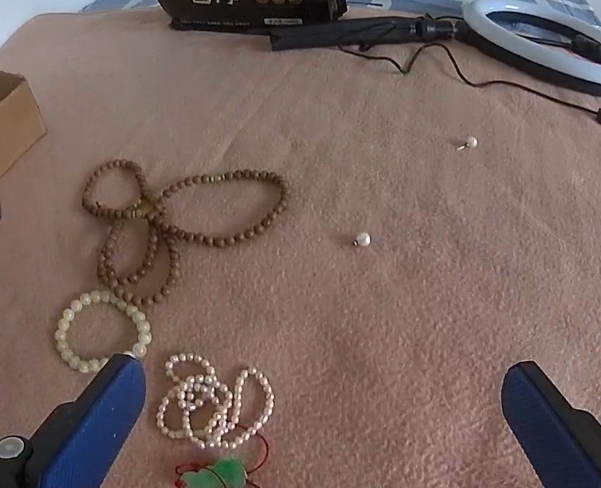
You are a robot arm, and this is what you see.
Input: Which object has the greater depth, the spot at pixel (43, 307) or the spot at pixel (159, 11)?
Output: The spot at pixel (159, 11).
Input: From where this photo was taken, how far away is the spot at pixel (593, 475)?
Output: 5.7 cm.
Input: Which sits further from the lens, the spot at pixel (432, 435) or the spot at pixel (142, 6)?
Output: The spot at pixel (142, 6).
Input: From the camera's point of view, is the spot at pixel (592, 324) more than 10 cm away?
Output: Yep.
Input: From where this photo was taken, how far away is the spot at pixel (157, 129)?
Output: 35.9 cm.
